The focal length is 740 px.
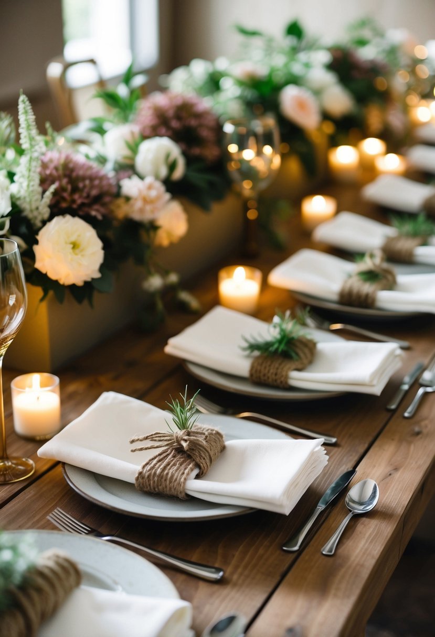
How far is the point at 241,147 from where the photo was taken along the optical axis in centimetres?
173

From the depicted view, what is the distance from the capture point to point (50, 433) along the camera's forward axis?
1.16m

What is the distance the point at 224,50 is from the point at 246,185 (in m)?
3.48

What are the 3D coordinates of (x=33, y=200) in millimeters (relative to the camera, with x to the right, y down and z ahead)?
(-309, -198, 1250)

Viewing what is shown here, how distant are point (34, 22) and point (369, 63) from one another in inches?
71.7

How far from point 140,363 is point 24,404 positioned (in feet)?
1.03

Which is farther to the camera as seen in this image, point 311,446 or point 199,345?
point 199,345

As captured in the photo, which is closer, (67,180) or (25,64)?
(67,180)

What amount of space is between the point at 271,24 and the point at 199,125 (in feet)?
11.2

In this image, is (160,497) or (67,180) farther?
(67,180)

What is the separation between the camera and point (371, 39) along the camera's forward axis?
10.2ft

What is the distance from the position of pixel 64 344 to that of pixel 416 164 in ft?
5.43

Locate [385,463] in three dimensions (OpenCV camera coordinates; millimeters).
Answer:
(247, 213, 1088)

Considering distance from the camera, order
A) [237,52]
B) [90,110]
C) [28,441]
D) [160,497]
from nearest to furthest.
[160,497] → [28,441] → [90,110] → [237,52]

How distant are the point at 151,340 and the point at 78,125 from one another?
64cm

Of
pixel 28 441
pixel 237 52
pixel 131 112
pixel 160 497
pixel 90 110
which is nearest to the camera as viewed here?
pixel 160 497

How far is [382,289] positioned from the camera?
5.09ft

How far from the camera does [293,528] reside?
935 mm

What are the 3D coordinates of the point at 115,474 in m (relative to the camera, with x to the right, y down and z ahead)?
(-0.13, 0.20, 0.95)

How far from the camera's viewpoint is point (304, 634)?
76 centimetres

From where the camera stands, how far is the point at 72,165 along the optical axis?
132cm

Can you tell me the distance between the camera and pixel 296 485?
0.92 m

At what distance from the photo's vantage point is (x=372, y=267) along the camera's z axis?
1.58m
